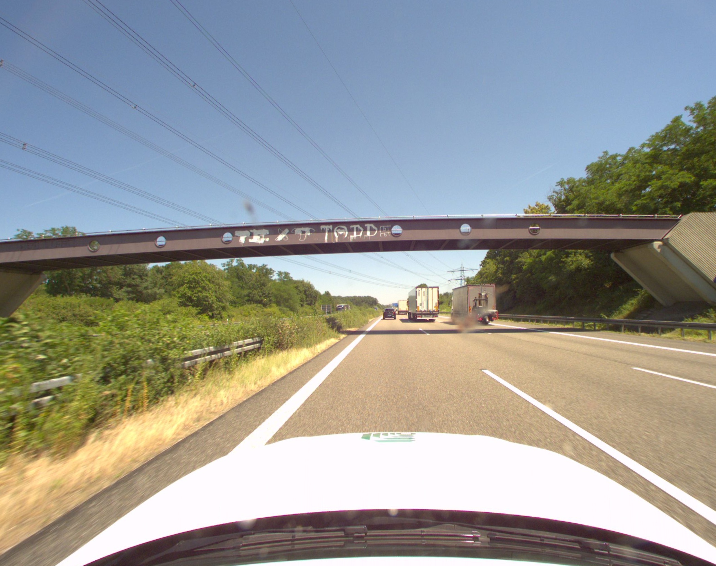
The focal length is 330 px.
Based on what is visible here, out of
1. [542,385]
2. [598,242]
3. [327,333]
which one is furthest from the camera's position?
[598,242]

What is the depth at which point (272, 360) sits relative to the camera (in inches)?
341

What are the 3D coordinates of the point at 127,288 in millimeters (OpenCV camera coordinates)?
(-36607, 1064, 56970)

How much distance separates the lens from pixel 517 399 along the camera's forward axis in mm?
5265

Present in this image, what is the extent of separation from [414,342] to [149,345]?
427 inches

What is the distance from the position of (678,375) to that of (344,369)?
755 cm

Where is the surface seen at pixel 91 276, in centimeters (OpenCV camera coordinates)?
(-3821, -79, 5190)

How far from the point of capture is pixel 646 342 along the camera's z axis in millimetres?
12781

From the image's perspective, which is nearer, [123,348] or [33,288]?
[123,348]

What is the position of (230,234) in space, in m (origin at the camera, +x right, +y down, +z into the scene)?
(-7.42, -2.74, 20.66)

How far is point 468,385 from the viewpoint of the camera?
629 cm

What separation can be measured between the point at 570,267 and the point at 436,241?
695 inches

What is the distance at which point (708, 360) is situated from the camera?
27.5 feet

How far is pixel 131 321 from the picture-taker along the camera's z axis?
5891 millimetres

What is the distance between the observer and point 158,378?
5822 mm

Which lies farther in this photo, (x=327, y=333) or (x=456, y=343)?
(x=327, y=333)

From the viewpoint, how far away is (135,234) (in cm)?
2107

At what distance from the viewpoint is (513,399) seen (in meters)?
5.28

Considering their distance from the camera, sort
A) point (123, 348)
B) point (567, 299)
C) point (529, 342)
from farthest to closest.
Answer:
point (567, 299) > point (529, 342) > point (123, 348)

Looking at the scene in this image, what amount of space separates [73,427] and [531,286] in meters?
43.1

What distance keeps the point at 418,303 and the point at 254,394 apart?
102 feet

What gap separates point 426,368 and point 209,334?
5297mm

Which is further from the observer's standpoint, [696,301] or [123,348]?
[696,301]
